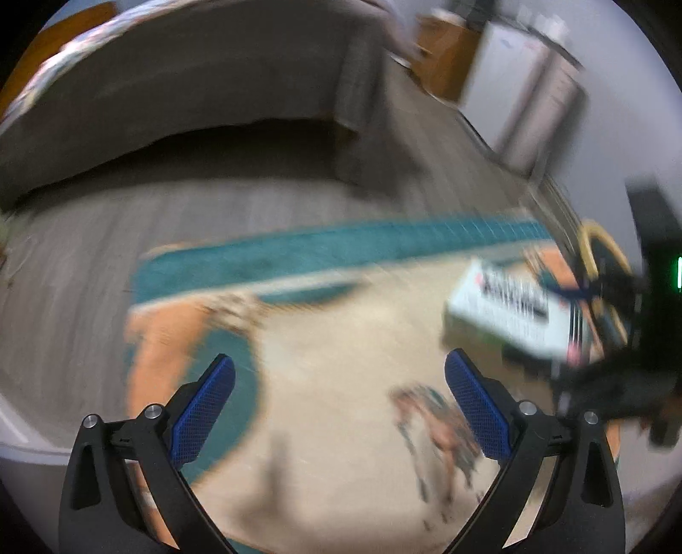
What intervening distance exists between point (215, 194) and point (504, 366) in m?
0.653

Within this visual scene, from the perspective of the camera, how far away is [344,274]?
0.711 ft

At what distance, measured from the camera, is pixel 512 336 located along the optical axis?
0.513 feet

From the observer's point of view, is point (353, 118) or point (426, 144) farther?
point (426, 144)

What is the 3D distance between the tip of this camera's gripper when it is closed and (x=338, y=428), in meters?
0.077

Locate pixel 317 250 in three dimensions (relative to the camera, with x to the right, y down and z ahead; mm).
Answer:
(-21, -26, 222)

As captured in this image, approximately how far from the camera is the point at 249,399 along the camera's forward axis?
0.165m

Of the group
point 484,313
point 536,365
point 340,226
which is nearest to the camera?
point 536,365

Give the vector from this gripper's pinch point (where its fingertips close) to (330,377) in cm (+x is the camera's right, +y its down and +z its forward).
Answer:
(-0.8, 3.5, 5.1)

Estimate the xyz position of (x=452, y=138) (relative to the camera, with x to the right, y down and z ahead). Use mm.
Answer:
(447, -578, 882)

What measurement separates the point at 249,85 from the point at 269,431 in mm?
625

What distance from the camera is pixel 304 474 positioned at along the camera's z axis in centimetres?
14.4

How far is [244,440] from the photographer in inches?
5.89

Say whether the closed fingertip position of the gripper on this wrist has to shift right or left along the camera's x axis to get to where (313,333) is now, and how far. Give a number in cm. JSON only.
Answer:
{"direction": "left", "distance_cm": 2.1}

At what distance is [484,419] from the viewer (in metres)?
0.071

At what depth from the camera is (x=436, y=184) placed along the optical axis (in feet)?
2.265

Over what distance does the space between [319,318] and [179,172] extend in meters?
0.686

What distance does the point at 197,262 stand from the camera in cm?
20.2

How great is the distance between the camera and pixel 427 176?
2.309 ft

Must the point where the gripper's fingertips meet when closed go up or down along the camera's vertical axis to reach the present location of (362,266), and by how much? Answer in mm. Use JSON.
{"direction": "up", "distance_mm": 47}

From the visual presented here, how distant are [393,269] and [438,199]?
1.737ft

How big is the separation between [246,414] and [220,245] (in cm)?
14.3

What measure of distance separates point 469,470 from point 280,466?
148 mm

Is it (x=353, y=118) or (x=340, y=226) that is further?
(x=353, y=118)

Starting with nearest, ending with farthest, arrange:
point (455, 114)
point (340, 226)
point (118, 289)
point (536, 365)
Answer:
point (536, 365), point (340, 226), point (118, 289), point (455, 114)

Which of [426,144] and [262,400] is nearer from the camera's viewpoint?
[262,400]

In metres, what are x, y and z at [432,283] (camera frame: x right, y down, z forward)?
(0.081, 0.002, 0.227)
